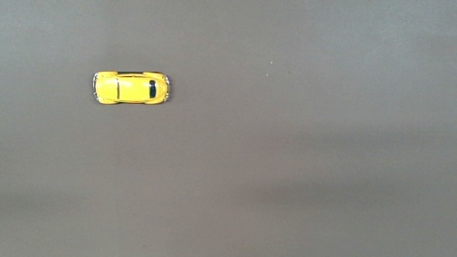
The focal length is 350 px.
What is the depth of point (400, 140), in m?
0.56
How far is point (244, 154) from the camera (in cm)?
55.9
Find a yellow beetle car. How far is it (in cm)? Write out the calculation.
Pixel: (115, 87)
Edge pixels: (93, 88), (168, 88)
Span in the image = 168 - 93 = 75 px
Actual span ≈ 11.0 cm
Depth = focal length * actual span / span in the image = 350 * 11.0 / 75 = 51.3 cm
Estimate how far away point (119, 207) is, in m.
0.58
